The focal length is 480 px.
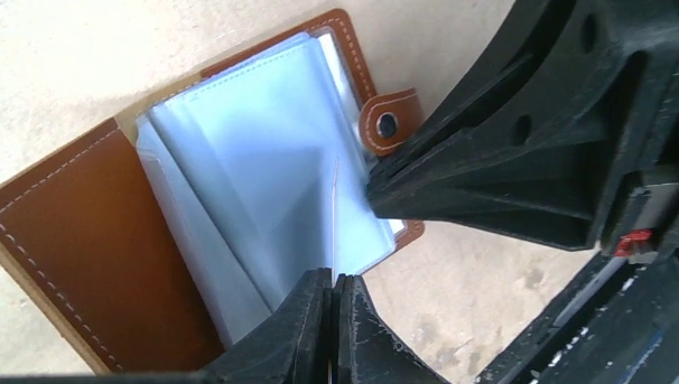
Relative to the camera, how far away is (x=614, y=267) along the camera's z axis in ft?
0.958

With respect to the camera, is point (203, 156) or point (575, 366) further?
point (575, 366)

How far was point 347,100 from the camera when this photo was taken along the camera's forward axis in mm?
182

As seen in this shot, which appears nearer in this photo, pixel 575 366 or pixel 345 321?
pixel 345 321

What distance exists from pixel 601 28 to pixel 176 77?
0.423 ft

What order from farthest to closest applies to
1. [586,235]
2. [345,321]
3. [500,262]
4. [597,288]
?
[597,288] > [500,262] > [586,235] > [345,321]

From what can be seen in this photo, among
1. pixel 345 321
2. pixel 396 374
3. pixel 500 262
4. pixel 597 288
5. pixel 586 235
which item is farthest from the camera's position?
pixel 597 288

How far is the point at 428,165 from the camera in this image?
15.6 cm

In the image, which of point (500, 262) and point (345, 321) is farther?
point (500, 262)

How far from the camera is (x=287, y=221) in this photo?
17.8cm

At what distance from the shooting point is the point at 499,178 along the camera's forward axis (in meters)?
0.154

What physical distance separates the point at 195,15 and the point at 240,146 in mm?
45

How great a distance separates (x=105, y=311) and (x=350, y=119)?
4.38 inches

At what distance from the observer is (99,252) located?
0.166m

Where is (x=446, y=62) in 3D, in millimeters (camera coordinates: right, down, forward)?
(46, -56, 207)

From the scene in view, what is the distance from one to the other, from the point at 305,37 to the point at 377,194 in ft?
0.203

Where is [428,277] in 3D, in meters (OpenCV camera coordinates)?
(0.043, 0.041, 0.230)

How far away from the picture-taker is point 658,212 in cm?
12.6

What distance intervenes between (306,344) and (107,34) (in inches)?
4.77

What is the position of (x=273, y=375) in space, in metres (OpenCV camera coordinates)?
(-0.010, 0.028, 0.073)

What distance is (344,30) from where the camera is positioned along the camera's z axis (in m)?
0.183

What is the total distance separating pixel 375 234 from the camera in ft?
0.652
